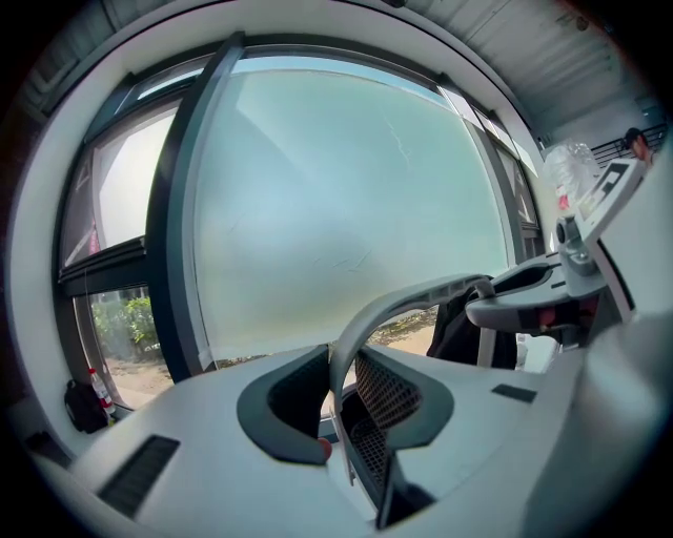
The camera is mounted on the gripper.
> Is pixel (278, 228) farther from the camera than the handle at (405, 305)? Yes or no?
Yes
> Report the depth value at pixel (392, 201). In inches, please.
Estimated at 20.9in.
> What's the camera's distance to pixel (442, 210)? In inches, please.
Roughly 23.4in.
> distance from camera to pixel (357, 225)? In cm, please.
49.1cm or so.
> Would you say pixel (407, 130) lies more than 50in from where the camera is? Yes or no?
No
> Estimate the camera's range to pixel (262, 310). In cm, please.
Maybe 40.9cm.
